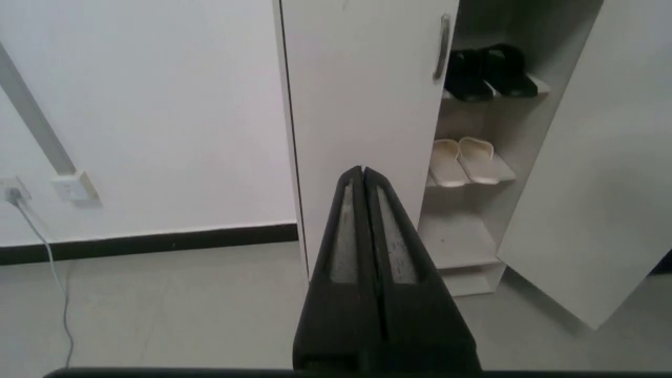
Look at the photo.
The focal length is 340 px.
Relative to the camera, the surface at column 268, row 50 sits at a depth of 67.1 centimetres.
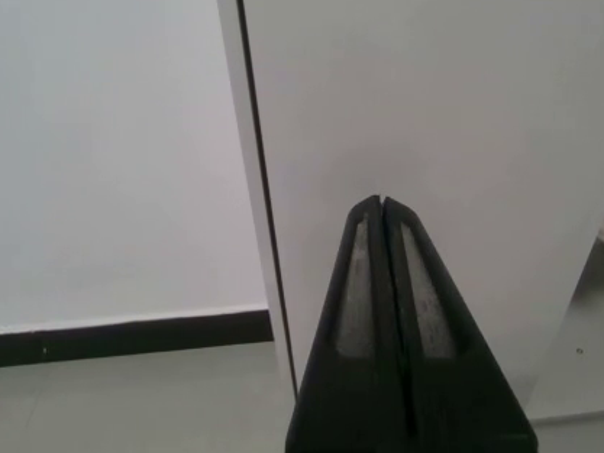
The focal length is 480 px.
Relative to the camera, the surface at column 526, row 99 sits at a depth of 23.6 centimetres.
